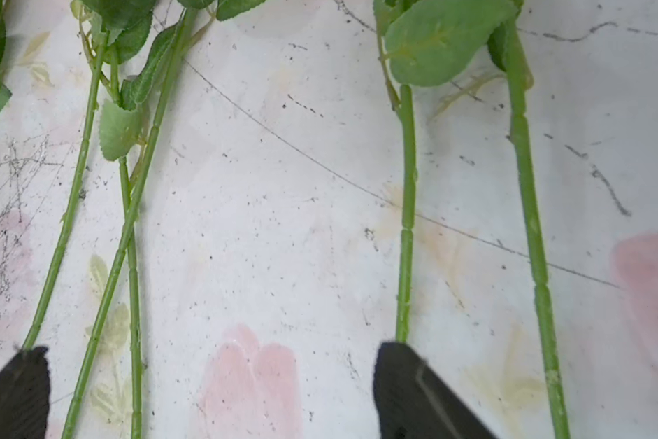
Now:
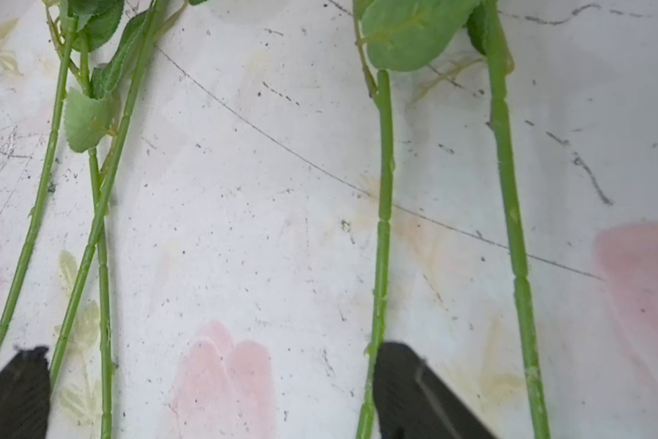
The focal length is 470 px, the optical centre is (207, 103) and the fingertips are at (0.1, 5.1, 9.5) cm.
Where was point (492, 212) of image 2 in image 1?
[513, 221]
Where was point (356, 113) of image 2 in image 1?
[379, 125]
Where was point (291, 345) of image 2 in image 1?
[317, 348]
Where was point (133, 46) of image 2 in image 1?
[162, 59]
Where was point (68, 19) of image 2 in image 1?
[101, 33]
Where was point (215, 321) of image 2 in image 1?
[241, 324]
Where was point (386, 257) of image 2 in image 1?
[409, 264]
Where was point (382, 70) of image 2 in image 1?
[404, 84]
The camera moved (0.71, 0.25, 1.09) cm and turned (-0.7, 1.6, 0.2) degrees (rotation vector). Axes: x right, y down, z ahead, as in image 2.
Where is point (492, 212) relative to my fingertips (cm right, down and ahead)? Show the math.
In image 1: (513, 221)
Lens distortion: small
Corrected for the turn = (513, 221) rotated by (0.7, -1.6, -0.2) degrees = (494, 212)
Disparity in x = 494 - 492 = 2 px, too small to triangulate
Depth: about 18.1 cm
Right of the camera: about 11.0 cm
Down from the camera: about 3.9 cm
From the fingertips = (right, down, depth) - fingertips = (11.0, 3.9, 18.1) - (0.1, 5.1, 9.5) = (10.9, -1.2, 8.6) cm
Would the fingertips close on that exact spot? no
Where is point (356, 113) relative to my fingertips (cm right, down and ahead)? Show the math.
In image 1: (379, 125)
Lens distortion: small
Corrected for the turn = (379, 125) rotated by (0.7, -1.6, -0.2) degrees = (364, 118)
Disparity in x = 364 - 356 = 8 px, too small to triangulate
Depth: about 21.0 cm
Right of the camera = (x - centre x) * depth / focal length = (356 - 207) * 21.0 / 470 = 6.7 cm
Down from the camera = (y - centre y) * depth / focal length = (113 - 103) * 21.0 / 470 = 0.4 cm
From the fingertips = (right, down, depth) - fingertips = (6.7, 0.4, 21.0) - (0.1, 5.1, 9.5) = (6.6, -4.7, 11.5) cm
Would the fingertips close on that exact spot? no
